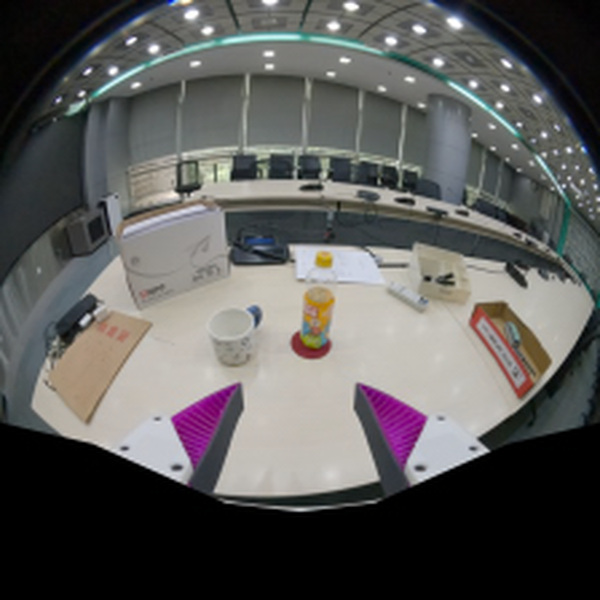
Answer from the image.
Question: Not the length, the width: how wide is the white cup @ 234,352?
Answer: 88 millimeters

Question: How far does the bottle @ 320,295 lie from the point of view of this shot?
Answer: 422 millimeters

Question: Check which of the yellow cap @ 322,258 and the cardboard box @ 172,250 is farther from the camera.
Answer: the cardboard box

